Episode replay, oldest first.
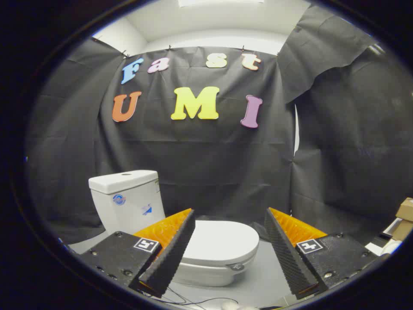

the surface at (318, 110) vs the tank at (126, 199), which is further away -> surface at (318, 110)
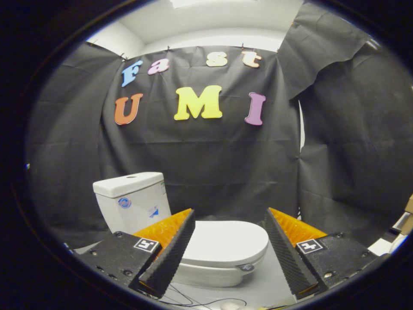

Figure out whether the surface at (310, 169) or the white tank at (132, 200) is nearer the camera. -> white tank at (132, 200)
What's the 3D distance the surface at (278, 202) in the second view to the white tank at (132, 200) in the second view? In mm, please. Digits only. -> 1080
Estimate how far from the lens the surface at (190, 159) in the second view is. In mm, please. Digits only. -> 1129
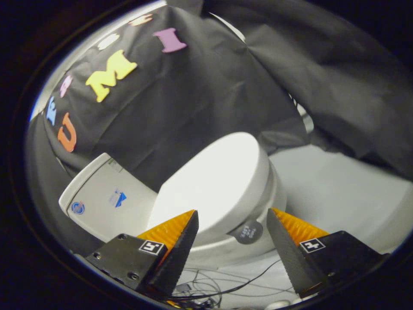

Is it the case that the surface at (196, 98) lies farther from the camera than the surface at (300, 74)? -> yes
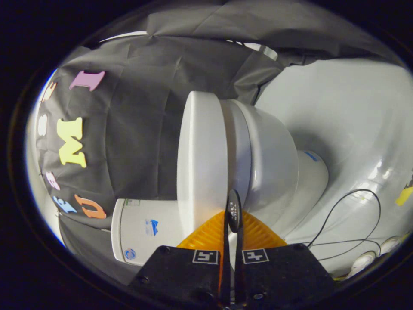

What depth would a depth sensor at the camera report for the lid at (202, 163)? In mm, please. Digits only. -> 135
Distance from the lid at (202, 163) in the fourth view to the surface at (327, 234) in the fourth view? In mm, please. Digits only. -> 436
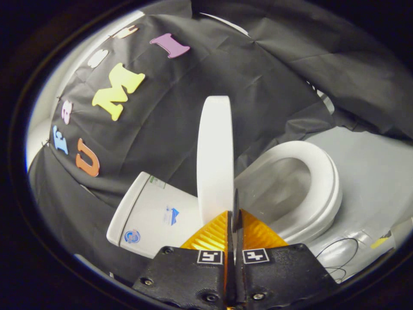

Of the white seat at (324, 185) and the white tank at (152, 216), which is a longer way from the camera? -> white tank
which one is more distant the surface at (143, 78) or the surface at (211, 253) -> surface at (143, 78)
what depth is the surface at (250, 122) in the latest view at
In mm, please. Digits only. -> 913
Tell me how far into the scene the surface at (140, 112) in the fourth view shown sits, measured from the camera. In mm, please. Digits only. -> 804
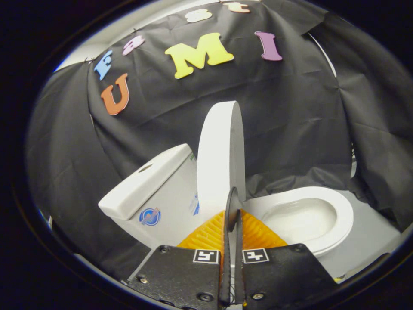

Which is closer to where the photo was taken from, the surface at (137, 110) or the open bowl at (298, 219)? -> open bowl at (298, 219)
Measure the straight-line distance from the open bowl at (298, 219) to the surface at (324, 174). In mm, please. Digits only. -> 727
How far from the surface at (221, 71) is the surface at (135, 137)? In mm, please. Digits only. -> 814
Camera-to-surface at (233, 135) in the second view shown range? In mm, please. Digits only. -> 1075
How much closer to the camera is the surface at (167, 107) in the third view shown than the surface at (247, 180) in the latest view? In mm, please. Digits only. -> 188
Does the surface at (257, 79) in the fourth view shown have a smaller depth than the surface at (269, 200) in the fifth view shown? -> no
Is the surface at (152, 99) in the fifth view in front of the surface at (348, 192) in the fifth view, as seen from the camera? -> no
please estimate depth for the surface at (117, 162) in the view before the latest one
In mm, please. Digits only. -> 948
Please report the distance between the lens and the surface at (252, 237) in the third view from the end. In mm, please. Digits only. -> 85
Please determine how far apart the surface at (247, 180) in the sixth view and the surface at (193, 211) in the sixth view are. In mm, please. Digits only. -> 789
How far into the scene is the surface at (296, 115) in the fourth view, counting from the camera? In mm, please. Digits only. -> 473
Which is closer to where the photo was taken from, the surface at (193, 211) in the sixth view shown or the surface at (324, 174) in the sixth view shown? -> surface at (193, 211) in the sixth view shown
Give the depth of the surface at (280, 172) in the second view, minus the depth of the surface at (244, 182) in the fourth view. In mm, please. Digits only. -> 846
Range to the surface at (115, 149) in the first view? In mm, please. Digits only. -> 1123
